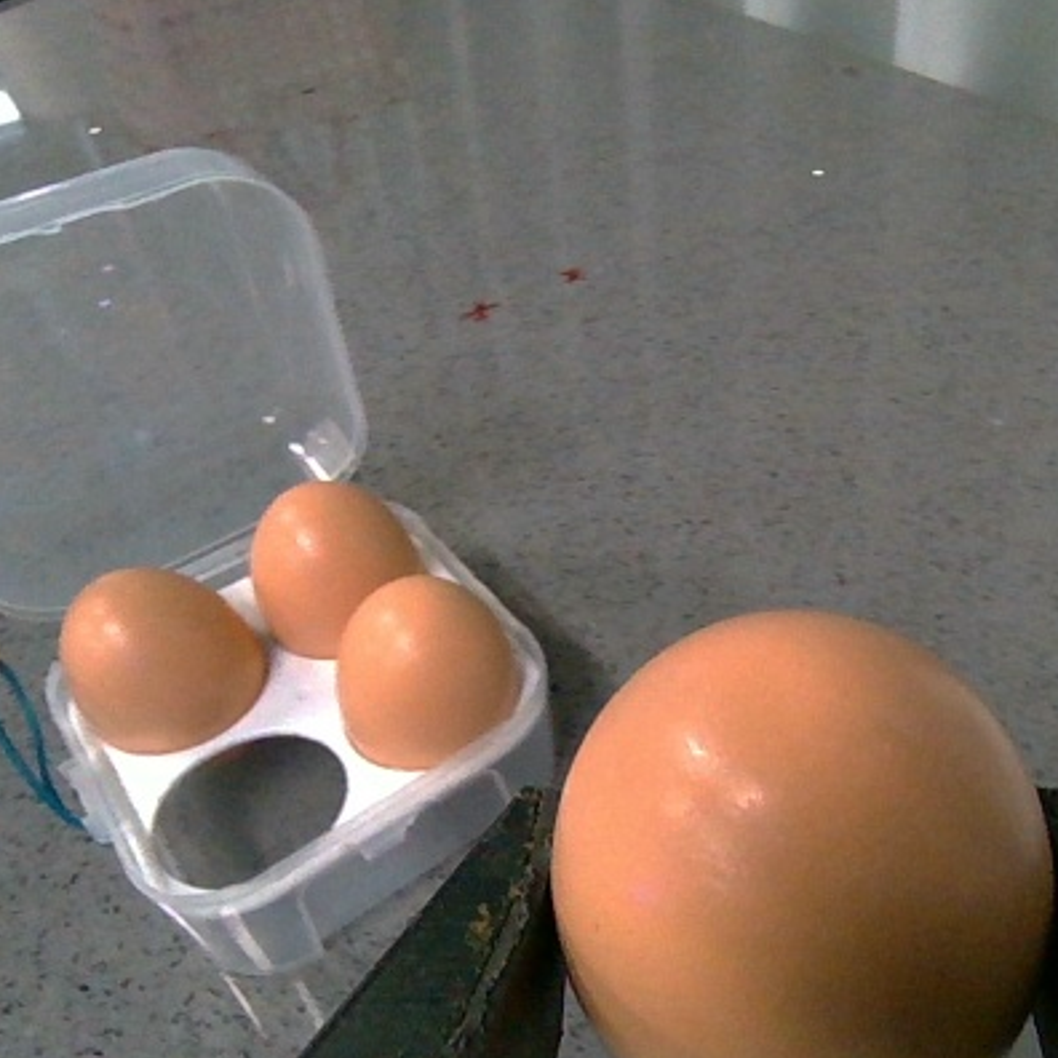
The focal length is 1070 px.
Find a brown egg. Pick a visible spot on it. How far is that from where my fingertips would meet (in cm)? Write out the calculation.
Where the fingertips would meet: at (767, 825), depth ≈ 10.0 cm
Brown egg: at (802, 883), depth ≈ 7.2 cm
Forward = object depth − fingertip depth = 7.2 − 10.0 = -2.8 cm
Right of the fingertips ≈ 0.0 cm
Down from the fingertips ≈ -0.2 cm
Distance = √(forward² + right² + down²) = √((-2.8)² + 0.0² + (-0.2)²) = 2.8 cm
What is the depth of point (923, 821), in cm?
7.4
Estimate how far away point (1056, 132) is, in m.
0.551
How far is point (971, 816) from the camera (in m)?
0.076
